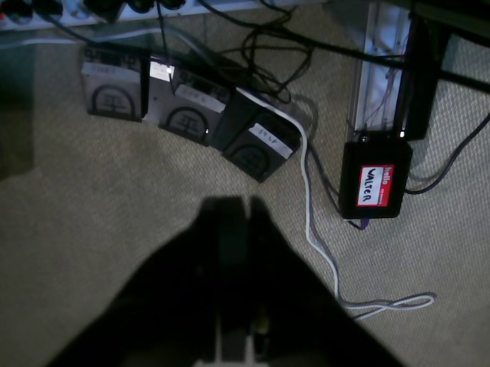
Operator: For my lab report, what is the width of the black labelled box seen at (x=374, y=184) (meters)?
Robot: Roughly 0.108 m.
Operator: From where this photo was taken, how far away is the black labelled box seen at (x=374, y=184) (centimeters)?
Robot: Roughly 67.2 cm.
